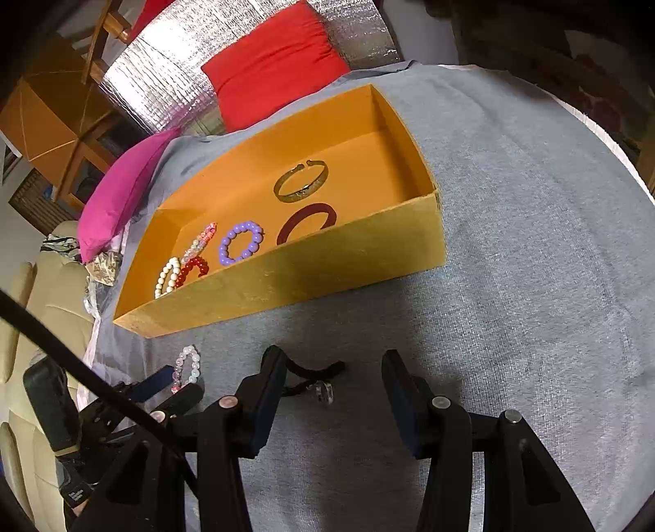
Operator: Give me the depth of the point at (x=249, y=414). Measure in cm.
Robot: about 7.2 cm
Operator: What distance separates the point at (x=342, y=243) from the camera in cm?
Robot: about 12.6 cm
Operator: Estimate depth: the point at (x=144, y=143). Measure in cm.
Robot: about 47.7 cm
Operator: How far off is the point at (x=342, y=243) from the point at (x=190, y=299) in cm?
Robot: about 13.0 cm
Operator: What depth does the camera see the point at (x=190, y=299) at in cm?
Robot: about 17.5 cm
